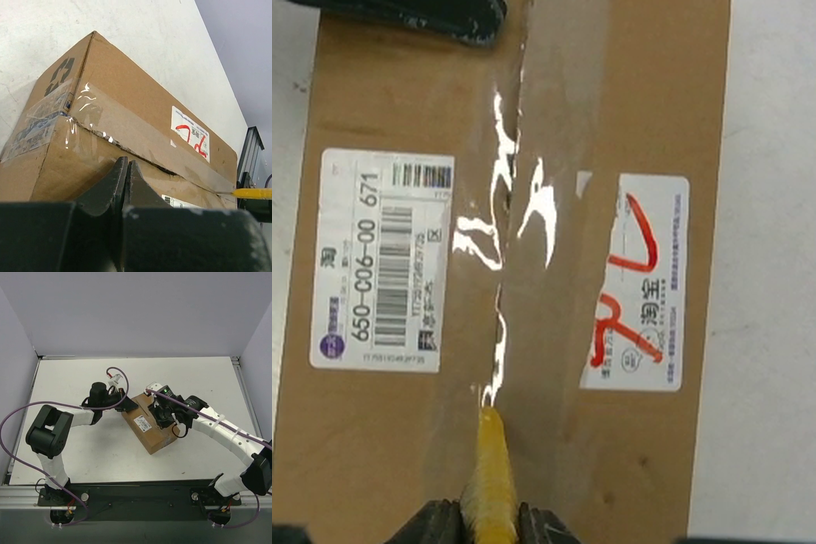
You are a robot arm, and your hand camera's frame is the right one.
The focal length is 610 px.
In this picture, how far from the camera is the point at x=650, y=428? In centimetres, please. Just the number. 21.0
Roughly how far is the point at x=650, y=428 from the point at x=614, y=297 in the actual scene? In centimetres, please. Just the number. 4.7
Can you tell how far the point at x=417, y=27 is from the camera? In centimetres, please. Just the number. 18.5
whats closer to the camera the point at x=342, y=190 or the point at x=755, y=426 point at x=342, y=190
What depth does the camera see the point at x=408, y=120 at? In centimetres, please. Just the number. 18.8
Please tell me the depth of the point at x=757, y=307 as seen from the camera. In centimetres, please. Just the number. 31.8
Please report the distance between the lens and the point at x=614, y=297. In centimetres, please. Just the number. 20.3
